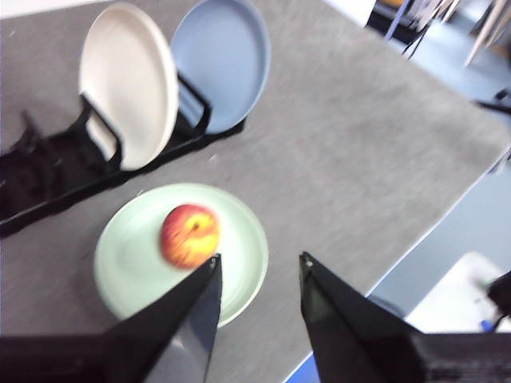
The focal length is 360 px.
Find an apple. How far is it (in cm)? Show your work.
Pixel: (189, 234)
Endpoints: (160, 236), (220, 236)
Size in the image = 220 - 160 = 60 px
Actual size ≈ 7.0 cm
Distance = focal length · actual size / size in the image = 360 · 7.0 / 60 = 42.0 cm
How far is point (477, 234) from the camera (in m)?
1.675
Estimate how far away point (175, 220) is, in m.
0.415
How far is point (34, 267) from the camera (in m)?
0.418
